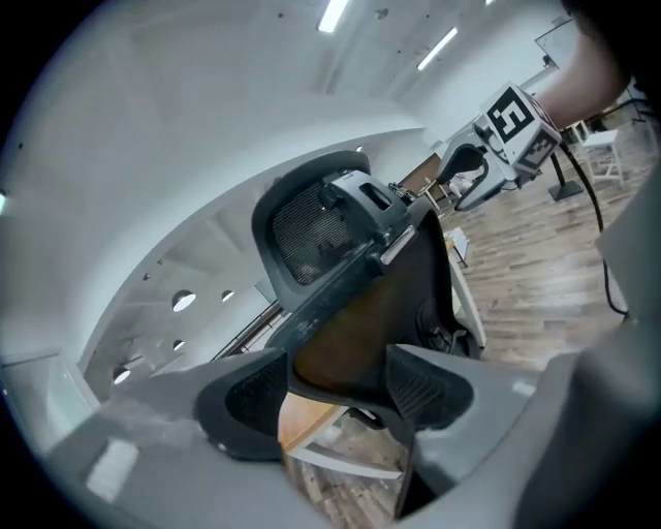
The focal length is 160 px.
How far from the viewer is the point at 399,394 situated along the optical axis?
89mm

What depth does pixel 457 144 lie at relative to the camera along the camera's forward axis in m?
0.18

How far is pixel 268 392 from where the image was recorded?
0.08 metres

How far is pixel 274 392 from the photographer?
88mm

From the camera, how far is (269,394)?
0.08m
